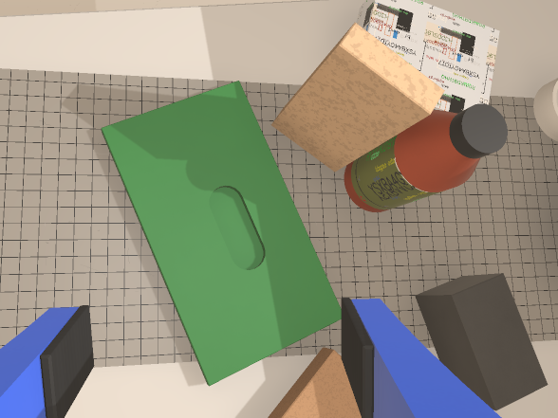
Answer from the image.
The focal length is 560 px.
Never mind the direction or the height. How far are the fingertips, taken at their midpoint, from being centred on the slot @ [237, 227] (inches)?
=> 3.4
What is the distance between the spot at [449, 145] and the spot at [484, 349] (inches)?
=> 6.4
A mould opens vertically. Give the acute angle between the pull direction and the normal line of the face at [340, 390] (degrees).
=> 0
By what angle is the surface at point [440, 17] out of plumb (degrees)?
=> 90
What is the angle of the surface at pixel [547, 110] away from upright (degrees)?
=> 1
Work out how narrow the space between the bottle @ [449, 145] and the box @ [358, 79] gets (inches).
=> 0.2
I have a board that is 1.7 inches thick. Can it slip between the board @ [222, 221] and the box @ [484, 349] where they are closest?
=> yes
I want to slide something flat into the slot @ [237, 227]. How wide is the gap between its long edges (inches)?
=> 1.0
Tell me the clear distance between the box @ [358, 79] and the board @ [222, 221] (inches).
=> 0.5
